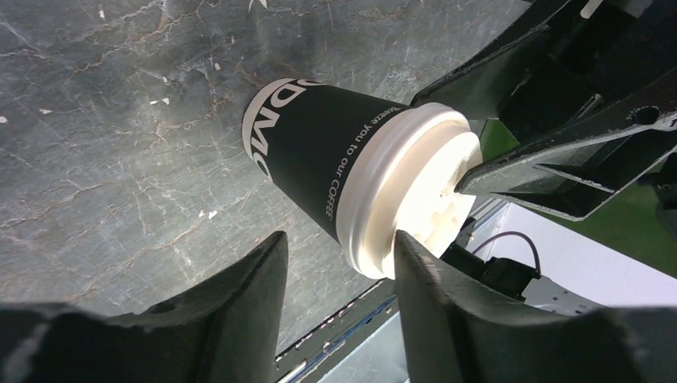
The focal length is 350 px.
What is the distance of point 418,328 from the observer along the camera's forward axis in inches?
3.73

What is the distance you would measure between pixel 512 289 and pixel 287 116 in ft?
1.434

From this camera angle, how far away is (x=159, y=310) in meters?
0.072

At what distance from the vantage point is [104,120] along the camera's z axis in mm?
159

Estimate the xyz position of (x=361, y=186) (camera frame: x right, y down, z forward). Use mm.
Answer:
(9, -2, 136)

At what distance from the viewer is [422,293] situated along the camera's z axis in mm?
90

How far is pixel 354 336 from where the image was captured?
486mm

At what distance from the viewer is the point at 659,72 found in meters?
0.162

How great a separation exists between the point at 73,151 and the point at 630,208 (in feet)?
1.630

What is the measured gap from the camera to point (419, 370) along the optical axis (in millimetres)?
96

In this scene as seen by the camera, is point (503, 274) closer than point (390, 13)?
No

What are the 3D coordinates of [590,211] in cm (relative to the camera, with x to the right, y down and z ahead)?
(13.4, 1.1, 18.4)

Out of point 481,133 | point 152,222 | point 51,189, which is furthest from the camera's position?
point 481,133

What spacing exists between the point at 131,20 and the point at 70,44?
0.025m

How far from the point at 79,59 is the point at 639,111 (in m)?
0.235

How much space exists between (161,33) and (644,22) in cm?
22.8

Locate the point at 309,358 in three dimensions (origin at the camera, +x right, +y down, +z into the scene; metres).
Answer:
(-0.035, 0.200, 0.422)

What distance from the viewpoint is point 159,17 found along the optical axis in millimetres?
156

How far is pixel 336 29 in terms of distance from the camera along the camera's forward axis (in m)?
0.227

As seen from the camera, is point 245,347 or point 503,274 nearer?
point 245,347

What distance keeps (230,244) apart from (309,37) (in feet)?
0.483

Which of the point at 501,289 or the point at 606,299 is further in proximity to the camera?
the point at 606,299

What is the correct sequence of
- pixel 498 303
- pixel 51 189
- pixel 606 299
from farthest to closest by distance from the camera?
pixel 606 299
pixel 51 189
pixel 498 303
